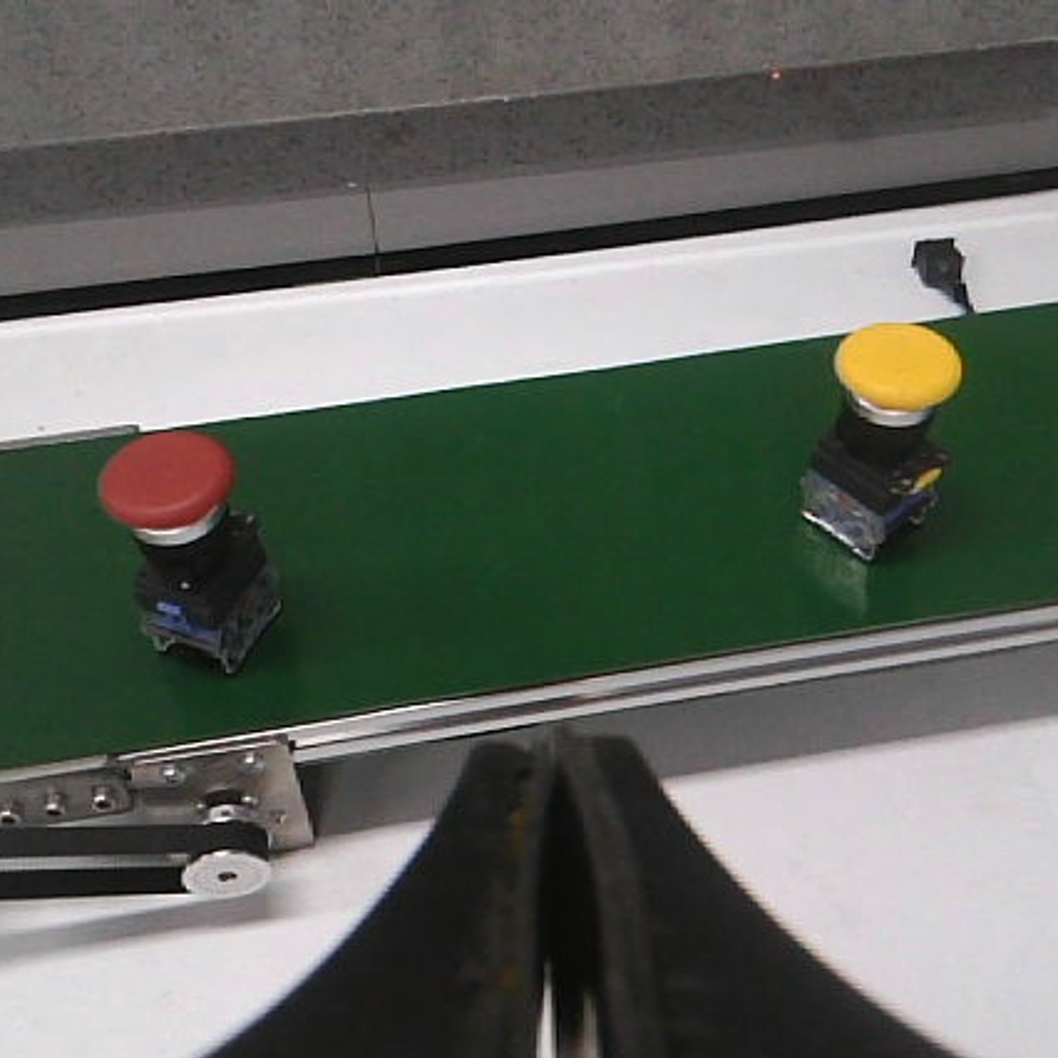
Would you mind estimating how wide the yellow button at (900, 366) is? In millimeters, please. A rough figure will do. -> My estimate is 38 mm.
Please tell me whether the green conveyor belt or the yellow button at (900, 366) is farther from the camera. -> That's the green conveyor belt.
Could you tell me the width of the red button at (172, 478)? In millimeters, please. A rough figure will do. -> Probably around 38 mm.
